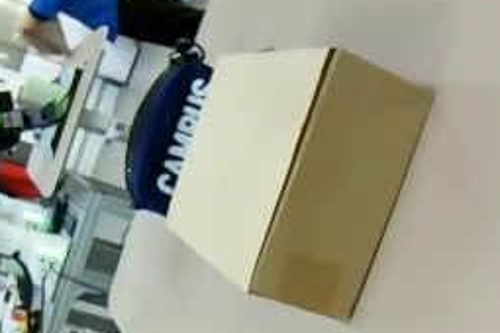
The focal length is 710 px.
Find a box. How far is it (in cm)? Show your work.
Position in the image: (310, 132)
Edge pixels: (249, 292), (336, 49)
Apparent size = √((336 − 249)² + (292 − 49)²) = 258 px
True size ≈ 18.0 cm
Distance = focal length × true size / apparent size = 710 × 18.0 / 258 = 49.5 cm
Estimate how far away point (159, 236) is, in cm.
103.3
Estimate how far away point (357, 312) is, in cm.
52.0
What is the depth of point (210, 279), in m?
0.804
